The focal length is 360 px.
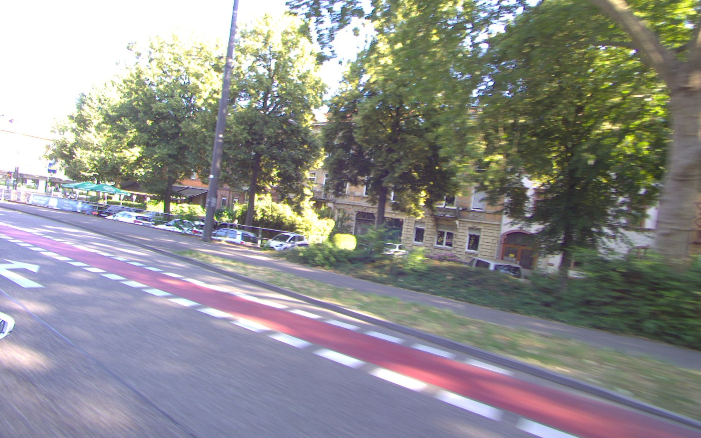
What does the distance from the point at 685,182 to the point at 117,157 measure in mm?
31697

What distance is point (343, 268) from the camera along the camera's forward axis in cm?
1129

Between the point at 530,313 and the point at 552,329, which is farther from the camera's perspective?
the point at 530,313

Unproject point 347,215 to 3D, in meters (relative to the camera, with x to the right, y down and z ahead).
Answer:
(-0.50, -1.32, 38.49)

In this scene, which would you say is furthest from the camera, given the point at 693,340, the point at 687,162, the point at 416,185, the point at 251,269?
the point at 416,185

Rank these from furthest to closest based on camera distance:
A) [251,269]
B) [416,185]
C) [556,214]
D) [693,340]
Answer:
[416,185] > [556,214] > [251,269] > [693,340]

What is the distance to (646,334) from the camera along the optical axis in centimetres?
690

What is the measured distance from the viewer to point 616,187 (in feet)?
52.1

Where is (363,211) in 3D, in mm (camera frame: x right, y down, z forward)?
(1179, -1775, 37707)

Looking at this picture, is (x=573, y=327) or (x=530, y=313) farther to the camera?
(x=530, y=313)

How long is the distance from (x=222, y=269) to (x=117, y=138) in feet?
89.3

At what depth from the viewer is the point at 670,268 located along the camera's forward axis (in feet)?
21.9

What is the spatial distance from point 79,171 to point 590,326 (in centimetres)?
5588

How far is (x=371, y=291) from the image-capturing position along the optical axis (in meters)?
8.55

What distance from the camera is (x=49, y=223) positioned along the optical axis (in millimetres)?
17195

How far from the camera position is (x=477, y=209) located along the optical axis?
1275 inches

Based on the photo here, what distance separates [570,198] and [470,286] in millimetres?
10423

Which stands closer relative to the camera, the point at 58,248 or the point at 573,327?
the point at 573,327

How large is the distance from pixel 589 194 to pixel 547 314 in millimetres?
11526

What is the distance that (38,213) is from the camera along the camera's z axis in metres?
21.7

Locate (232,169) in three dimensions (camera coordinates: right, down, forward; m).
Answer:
(-8.30, -3.97, 24.90)

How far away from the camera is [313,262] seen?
1180cm

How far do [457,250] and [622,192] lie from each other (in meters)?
17.4
